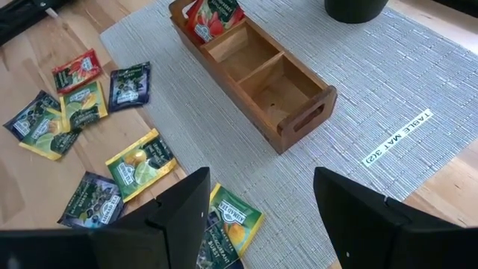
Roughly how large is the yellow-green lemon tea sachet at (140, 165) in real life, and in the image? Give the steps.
Physical size ≈ 7.4 cm
Edge pixels: (116, 182), (167, 146)
Apparent size = √((167 − 116)² + (182 − 146)²) = 62 px
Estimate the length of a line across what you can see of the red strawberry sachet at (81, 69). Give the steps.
Physical size ≈ 7.5 cm
Edge pixels: (55, 83), (97, 61)
Apparent size = √((97 − 55)² + (83 − 61)²) = 47 px
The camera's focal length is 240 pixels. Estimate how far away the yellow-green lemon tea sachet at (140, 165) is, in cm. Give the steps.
Distance from the camera = focal length × physical size / apparent size = 240 × 7.4 / 62 = 28.6 cm
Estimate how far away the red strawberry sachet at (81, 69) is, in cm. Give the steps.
Distance from the camera = focal length × physical size / apparent size = 240 × 7.5 / 47 = 38.3 cm
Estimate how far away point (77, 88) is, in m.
0.38
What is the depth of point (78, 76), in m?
0.38
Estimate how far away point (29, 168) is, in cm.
32.7
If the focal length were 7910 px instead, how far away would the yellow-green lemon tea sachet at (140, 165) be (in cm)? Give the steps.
Distance from the camera = focal length × physical size / apparent size = 7910 × 7.4 / 62 = 944.1 cm
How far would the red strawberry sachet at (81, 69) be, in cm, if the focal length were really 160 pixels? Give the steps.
Distance from the camera = focal length × physical size / apparent size = 160 × 7.5 / 47 = 25.5 cm
